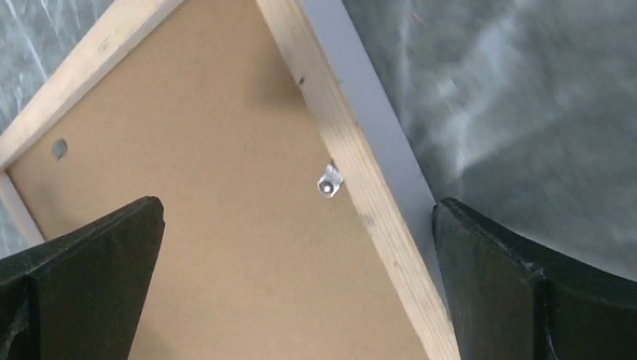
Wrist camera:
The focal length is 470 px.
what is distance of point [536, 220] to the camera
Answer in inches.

5.4 inches

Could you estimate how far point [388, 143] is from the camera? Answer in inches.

5.7 inches

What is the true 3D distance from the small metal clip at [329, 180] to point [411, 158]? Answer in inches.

1.3 inches

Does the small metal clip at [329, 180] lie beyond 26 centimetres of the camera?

No

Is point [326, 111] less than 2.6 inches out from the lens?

No

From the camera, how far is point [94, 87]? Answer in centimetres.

23.6 centimetres

